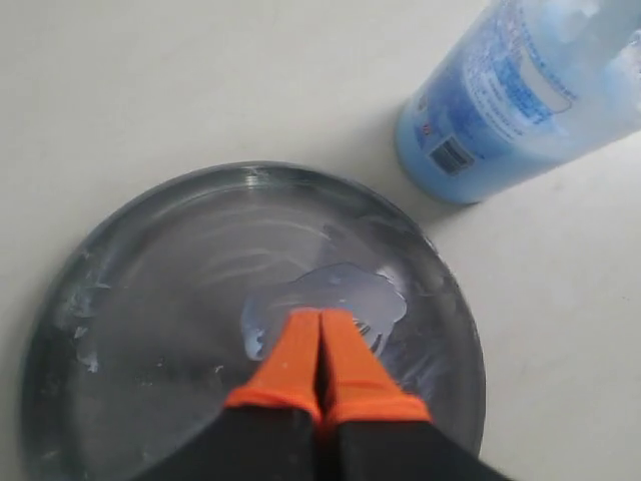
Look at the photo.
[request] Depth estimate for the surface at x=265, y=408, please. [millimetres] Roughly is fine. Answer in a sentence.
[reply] The surface at x=265, y=408 lies at roughly 75 millimeters from the camera.
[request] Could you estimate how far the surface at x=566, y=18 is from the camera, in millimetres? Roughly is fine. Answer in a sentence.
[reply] From where the picture was taken, the surface at x=566, y=18 is about 176 millimeters away.
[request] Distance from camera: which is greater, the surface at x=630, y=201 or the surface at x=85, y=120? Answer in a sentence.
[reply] Of the surface at x=630, y=201 and the surface at x=85, y=120, the one farther from the camera is the surface at x=630, y=201.
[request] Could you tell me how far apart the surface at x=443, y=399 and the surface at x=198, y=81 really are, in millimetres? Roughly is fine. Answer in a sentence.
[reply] The surface at x=198, y=81 lies at a distance from the surface at x=443, y=399 of about 257 millimeters.
